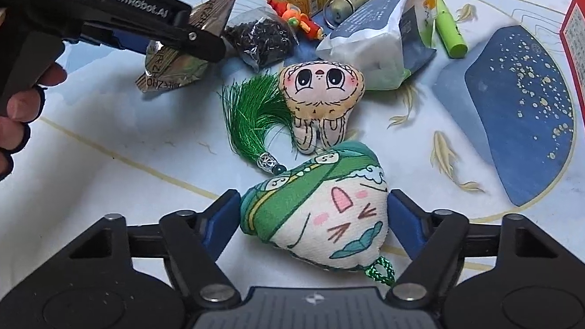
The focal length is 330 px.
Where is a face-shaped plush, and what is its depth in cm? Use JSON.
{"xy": [322, 93], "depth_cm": 19.0}
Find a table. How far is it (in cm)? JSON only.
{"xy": [98, 159], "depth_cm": 21.1}
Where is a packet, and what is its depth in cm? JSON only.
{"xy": [173, 71], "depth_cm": 20.7}
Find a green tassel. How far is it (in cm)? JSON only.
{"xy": [256, 119], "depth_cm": 21.2}
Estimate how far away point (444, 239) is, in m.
0.077
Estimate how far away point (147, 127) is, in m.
0.225
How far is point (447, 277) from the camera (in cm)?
6.3
